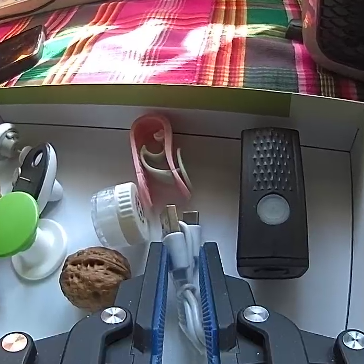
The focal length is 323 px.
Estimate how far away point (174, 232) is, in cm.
13.1
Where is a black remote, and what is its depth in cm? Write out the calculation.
Pixel: (271, 197)
Opposite edges: (239, 203), (305, 203)
Apparent size = 305 - 239 = 66 px
Physical size ≈ 2.6 cm
Distance from the camera = focal length · physical size / apparent size = 323 · 2.6 / 66 = 12.7 cm
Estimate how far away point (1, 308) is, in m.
0.134
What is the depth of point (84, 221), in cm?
15.7
